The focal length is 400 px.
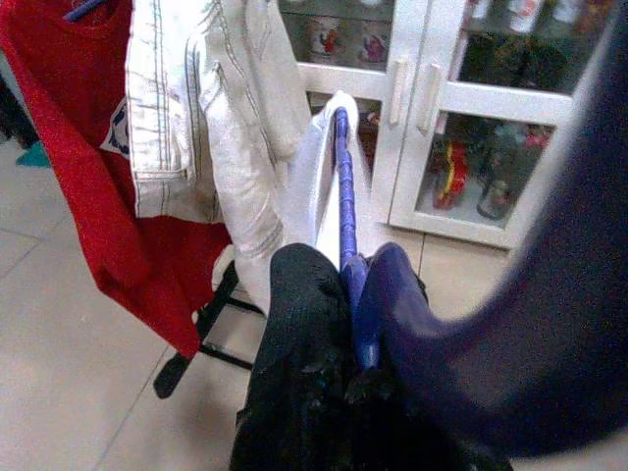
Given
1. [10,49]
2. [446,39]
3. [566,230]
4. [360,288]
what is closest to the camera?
[566,230]

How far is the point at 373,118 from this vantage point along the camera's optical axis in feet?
3.31

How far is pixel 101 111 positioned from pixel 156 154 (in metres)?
0.10

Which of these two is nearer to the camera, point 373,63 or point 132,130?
point 132,130

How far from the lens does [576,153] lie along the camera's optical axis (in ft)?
0.20

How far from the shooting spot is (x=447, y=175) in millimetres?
1061

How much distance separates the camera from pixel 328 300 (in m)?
0.08

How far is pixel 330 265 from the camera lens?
96 mm

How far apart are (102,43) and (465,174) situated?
2.909 feet

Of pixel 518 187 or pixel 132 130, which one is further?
pixel 518 187

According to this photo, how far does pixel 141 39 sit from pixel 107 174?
0.16 m

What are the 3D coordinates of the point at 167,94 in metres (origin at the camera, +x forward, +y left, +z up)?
(0.354, 0.132, 0.126)

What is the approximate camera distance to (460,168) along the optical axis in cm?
103.1

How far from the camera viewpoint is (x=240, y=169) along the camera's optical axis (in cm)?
37.3

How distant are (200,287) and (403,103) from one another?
624 mm

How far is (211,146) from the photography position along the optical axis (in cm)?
36.2

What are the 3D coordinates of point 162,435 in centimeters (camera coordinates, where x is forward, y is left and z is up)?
(86.4, 33.3, -44.5)
